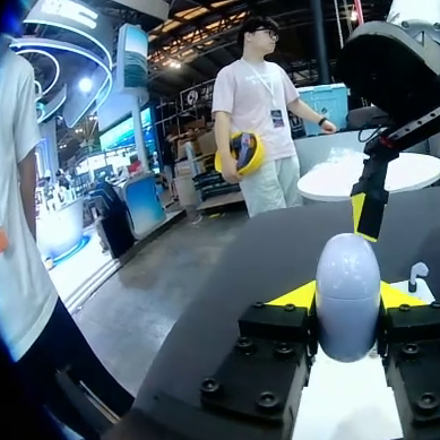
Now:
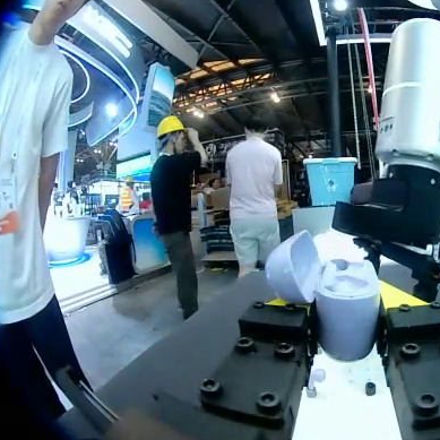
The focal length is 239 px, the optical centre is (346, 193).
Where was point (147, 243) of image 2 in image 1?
[142, 206]
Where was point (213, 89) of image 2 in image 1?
[187, 38]
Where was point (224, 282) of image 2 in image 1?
[224, 226]
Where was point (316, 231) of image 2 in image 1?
[313, 161]
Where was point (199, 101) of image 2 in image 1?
[174, 52]
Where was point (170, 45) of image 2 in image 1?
[138, 4]
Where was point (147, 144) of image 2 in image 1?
[127, 106]
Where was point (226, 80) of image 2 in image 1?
[200, 26]
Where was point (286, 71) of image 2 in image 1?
[263, 7]
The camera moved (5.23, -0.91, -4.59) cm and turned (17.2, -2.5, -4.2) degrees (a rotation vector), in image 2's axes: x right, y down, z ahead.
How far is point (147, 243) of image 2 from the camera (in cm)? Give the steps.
In image 1: (142, 206)
Lens distortion: too large to triangulate
Depth by eye ≈ 218.0 cm
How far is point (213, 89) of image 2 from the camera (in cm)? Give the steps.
In image 1: (187, 38)
Lens distortion: too large to triangulate
Depth by eye ≈ 495.9 cm
